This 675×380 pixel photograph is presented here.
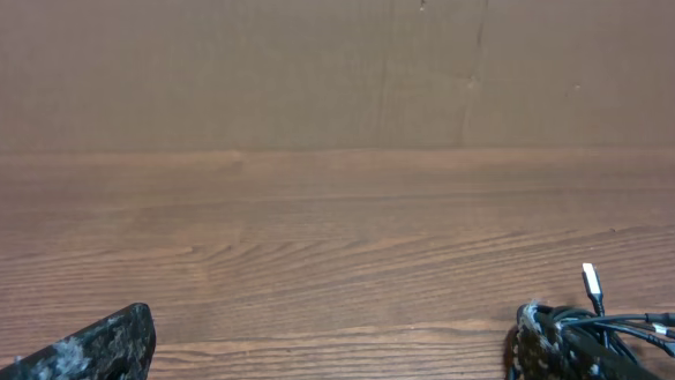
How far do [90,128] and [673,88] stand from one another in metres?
0.98

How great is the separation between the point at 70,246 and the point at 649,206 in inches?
27.76

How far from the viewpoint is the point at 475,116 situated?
0.64 m

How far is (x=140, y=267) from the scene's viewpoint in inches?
14.20

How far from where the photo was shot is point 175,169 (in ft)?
1.79

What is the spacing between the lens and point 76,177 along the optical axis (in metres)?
0.52

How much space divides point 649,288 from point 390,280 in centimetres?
25.3

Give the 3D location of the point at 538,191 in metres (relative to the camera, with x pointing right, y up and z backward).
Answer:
(0.283, -0.002, -0.522)

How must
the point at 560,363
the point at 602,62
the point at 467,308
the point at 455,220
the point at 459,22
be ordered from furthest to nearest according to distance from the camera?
1. the point at 602,62
2. the point at 459,22
3. the point at 455,220
4. the point at 467,308
5. the point at 560,363

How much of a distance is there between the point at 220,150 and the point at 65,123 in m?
0.23

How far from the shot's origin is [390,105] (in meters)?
0.61

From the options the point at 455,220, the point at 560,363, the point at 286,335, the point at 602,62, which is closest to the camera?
the point at 560,363

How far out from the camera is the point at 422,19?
55.6cm

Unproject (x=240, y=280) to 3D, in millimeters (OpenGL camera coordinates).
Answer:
(-90, -84, -350)

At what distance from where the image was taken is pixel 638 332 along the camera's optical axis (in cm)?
27.1

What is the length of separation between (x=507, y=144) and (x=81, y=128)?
70.0 centimetres

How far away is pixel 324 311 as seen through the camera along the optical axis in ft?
1.05

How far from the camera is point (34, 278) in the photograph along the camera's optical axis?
343mm

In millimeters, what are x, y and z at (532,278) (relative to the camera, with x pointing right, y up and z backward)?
(192, -87, -363)

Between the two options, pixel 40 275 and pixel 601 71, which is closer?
pixel 40 275

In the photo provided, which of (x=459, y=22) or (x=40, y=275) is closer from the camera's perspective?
(x=40, y=275)

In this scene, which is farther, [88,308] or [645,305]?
[645,305]

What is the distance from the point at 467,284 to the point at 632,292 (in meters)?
0.16
